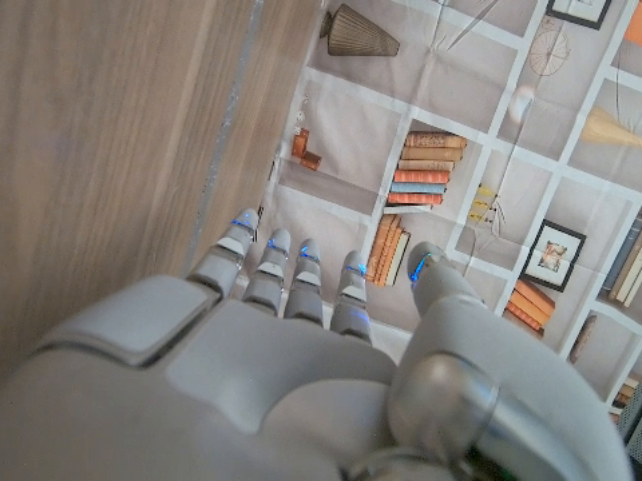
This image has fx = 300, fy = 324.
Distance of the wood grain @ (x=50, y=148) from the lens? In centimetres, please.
About 12.3 cm.

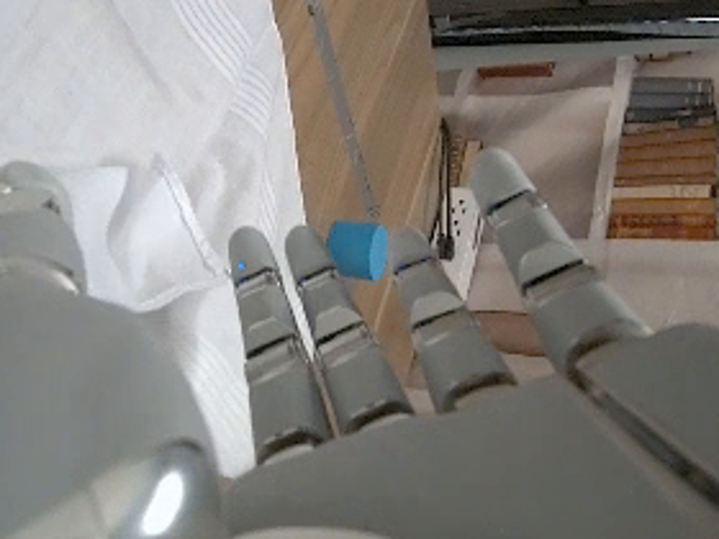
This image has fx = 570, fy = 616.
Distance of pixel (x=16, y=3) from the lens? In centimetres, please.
About 16.1 cm.

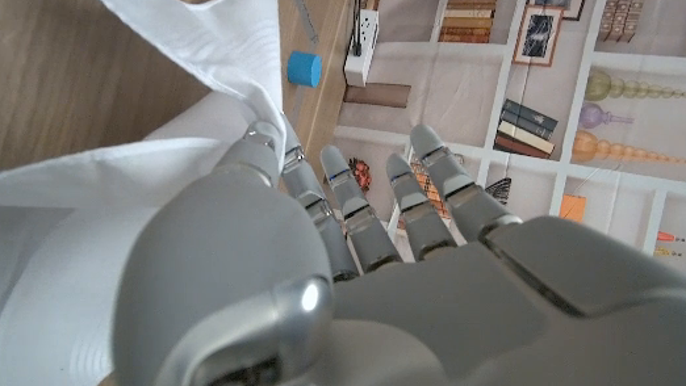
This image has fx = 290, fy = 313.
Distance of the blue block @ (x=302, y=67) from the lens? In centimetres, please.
About 38.7 cm.

